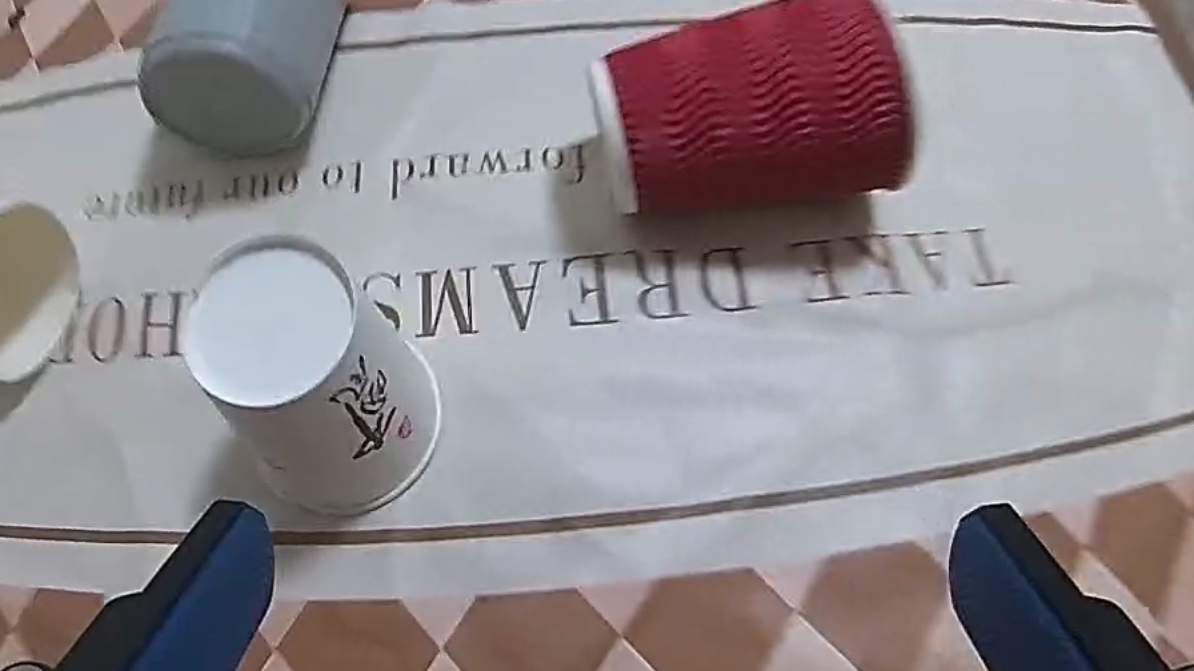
If this photo were flipped top-to-bottom, would the white paper cup located at (293, 354) appear to the right or left of the red paper cup located at (774, 101)?
A: right
B: left
=> B: left
If a tool must reach the white paper cup located at (293, 354) from the side not facing the red paper cup located at (774, 101), is that left or right, from the camera's view?
A: right
B: left
=> B: left
